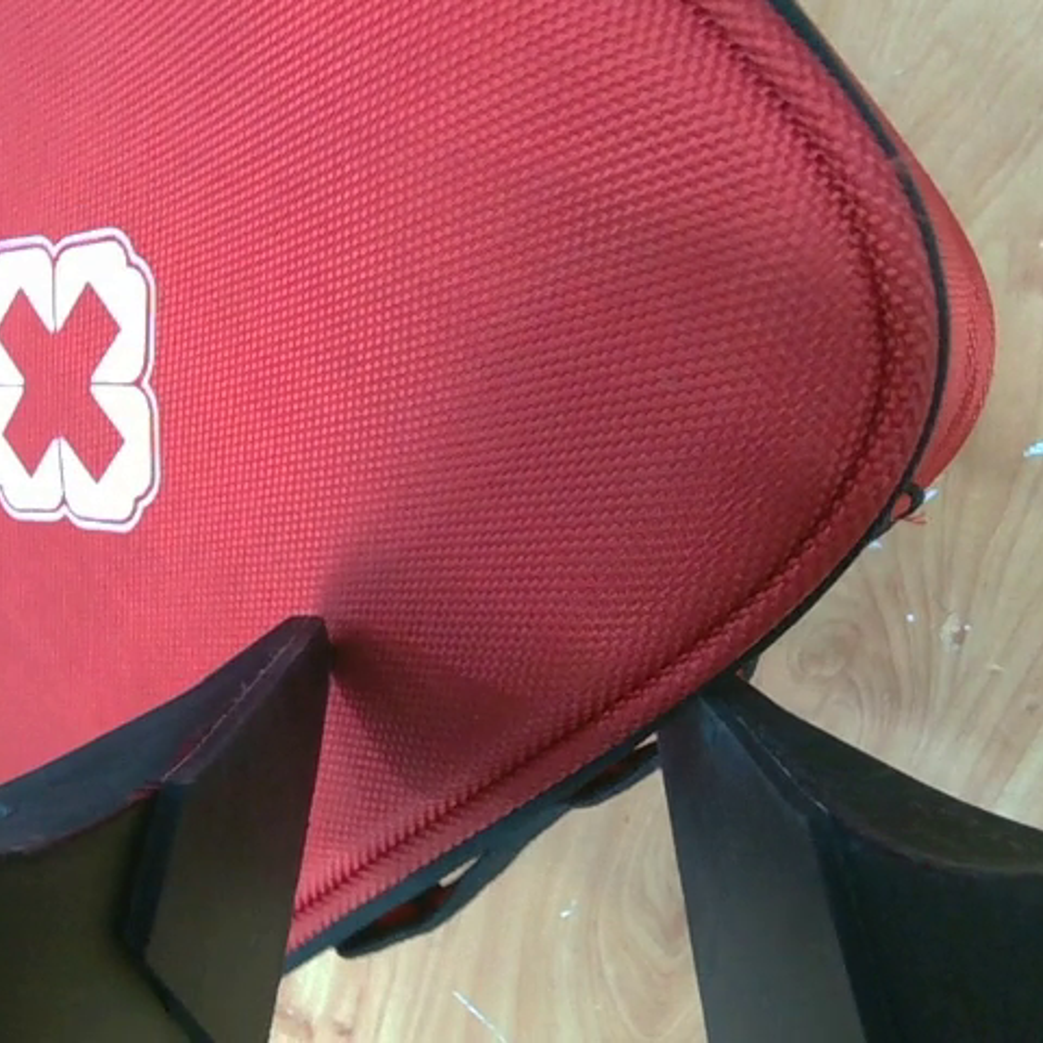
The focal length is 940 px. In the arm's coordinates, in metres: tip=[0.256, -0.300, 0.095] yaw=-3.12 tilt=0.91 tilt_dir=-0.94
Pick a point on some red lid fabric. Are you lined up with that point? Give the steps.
Red lid fabric: pixel (392, 316)
Going straight down, the gripper lands at: (490, 647)
Error right in the image ≈ -0.003 m
Error up in the image ≈ 0.050 m
Image right, in the arm's axes = (cos(yaw), sin(yaw)) = (cos(-3.12), sin(-3.12)) = (-1.000, -0.022)
Image up, in the arm's axes = (-sin(yaw), cos(yaw)) = (0.022, -1.000)
Move = error right × image right + error up × image up = -0.003 × (-1.000, -0.022) + 0.050 × (0.022, -1.000) = (0.004, -0.050) m
Goal = tip + move = (0.256, -0.300) + (0.004, -0.050) = (0.260, -0.350) m
Length of the move = √(0.004² + (-0.050)²) = 0.050 m
Lined up (within 0.02 m)? 0.050 ≥ 0.02, so no
